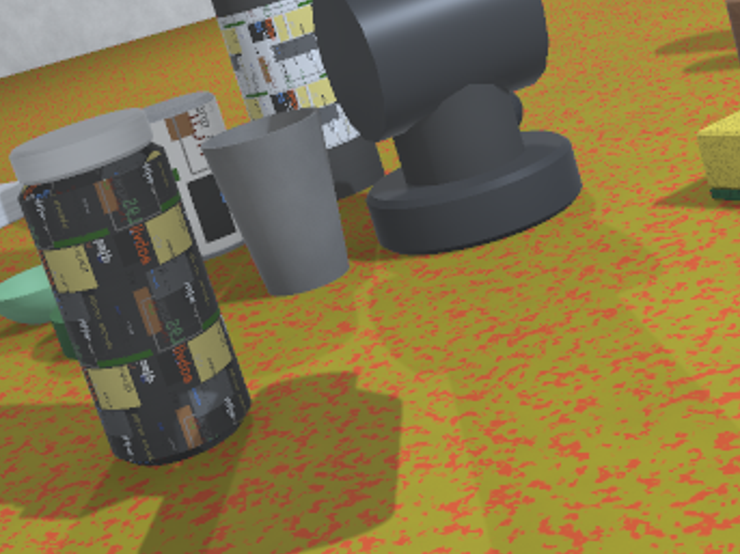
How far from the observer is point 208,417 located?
553mm

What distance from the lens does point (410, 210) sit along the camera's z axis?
732 millimetres

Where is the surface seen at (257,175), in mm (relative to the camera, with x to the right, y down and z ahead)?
(-64, -58, 717)

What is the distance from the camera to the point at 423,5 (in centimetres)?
70.3

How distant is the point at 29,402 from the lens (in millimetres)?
704

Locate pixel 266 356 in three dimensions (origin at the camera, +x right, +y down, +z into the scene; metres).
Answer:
(-0.054, 0.041, 0.657)

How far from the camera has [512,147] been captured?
75.0 centimetres

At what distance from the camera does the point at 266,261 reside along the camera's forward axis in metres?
0.744

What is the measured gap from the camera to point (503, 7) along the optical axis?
71.6 centimetres

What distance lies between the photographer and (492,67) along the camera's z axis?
727 millimetres

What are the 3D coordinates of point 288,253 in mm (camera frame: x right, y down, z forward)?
(-48, -14, 736)

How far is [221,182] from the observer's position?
734 mm
